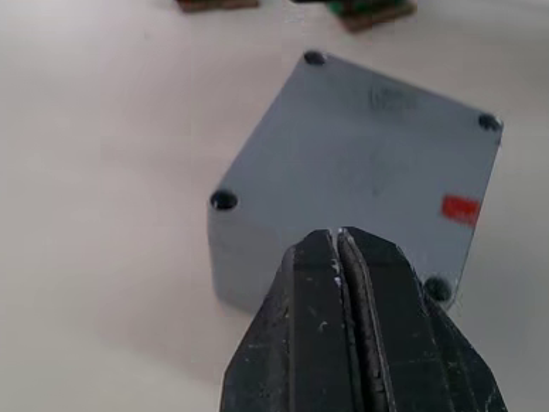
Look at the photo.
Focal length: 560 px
Weighing pixel (338,259) against the lid at pixel (374,155) for camera distance, the nearer is pixel (338,259).
The picture puts pixel (317,310) at a depth of 7 cm.
Measured from the camera, pixel (362,348) is 7 cm away.
The estimated depth of pixel (358,351) from the camera is 7 cm.
The vector from pixel (474,210) to the lid at pixel (374,155) has a length of 3 cm.
Pixel (344,70) lies at roughly 17 cm from the camera.
From pixel (344,70) to pixel (317,310) it is 12 cm.
